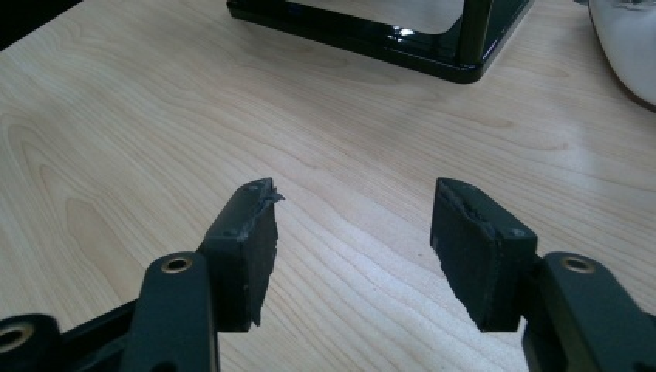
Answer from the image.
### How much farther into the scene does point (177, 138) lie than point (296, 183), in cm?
4.7 cm

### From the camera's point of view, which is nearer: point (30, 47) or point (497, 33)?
point (497, 33)

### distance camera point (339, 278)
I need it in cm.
18.2 cm

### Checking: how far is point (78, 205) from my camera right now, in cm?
25.2 cm

